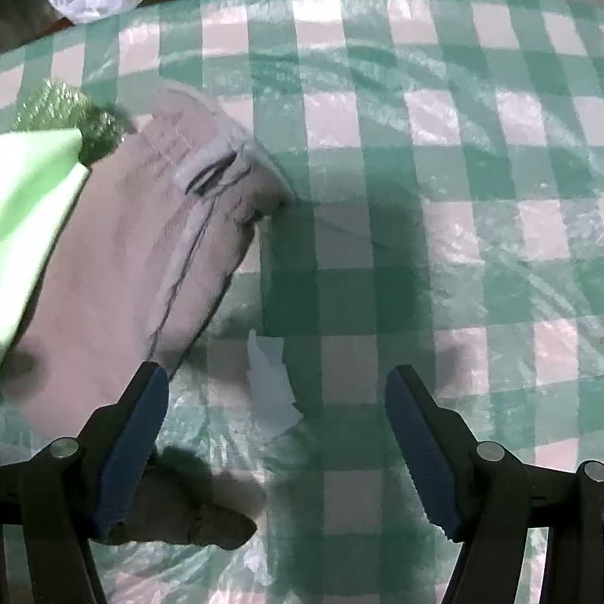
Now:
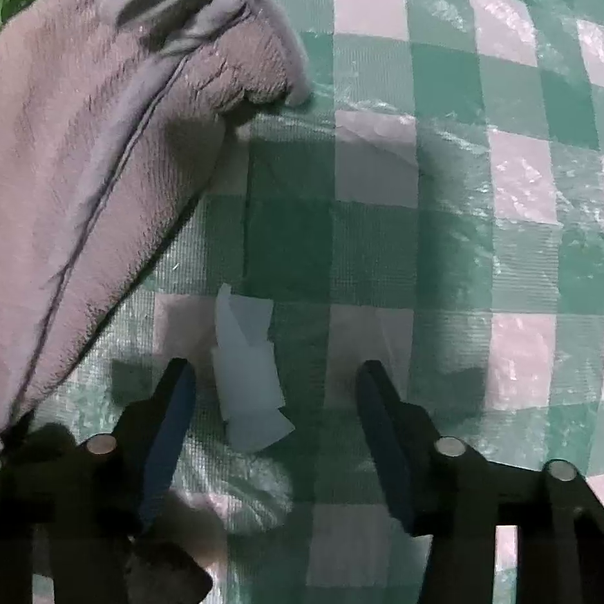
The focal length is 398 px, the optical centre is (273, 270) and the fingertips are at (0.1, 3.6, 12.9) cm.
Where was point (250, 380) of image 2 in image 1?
[272, 390]
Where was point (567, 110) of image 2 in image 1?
[487, 172]
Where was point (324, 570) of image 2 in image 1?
[336, 522]
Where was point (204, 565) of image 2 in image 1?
[252, 522]
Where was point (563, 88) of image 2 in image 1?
[483, 156]
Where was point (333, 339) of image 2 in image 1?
[325, 359]
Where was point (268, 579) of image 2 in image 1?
[295, 531]
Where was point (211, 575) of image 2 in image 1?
[256, 530]
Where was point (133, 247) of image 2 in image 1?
[199, 313]
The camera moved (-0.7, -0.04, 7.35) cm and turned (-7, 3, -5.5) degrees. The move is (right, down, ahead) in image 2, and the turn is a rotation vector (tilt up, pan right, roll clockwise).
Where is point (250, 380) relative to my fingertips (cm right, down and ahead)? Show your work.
Same point in image 1: (272, 390)
Lens distortion: too large to triangulate
Estimated depth ≈ 12.5 cm
Right of the camera = (x − centre x) × depth ÷ focal length = (250 − 273) × 12.5 ÷ 398 = -0.7 cm
Down from the camera = (y − centre y) × depth ÷ focal length = (380 − 270) × 12.5 ÷ 398 = 3.5 cm
From the fingertips = (right, down, depth) − fingertips = (-0.7, 3.5, 12.5) − (0.1, 3.6, 12.9) = (-0.8, -0.1, -0.4) cm
Between the fingers? yes
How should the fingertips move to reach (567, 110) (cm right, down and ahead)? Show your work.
Same point in image 1: (487, 172)
Lens distortion: too large to triangulate
Estimated depth ≈ 12.2 cm
Right of the camera ≈ 12.3 cm
Down from the camera ≈ -6.7 cm
From the fingertips = (right, down, depth) − fingertips = (12.3, -6.7, 12.2) − (0.1, 3.6, 12.9) = (12.2, -10.3, -0.7) cm
Between the fingers? no
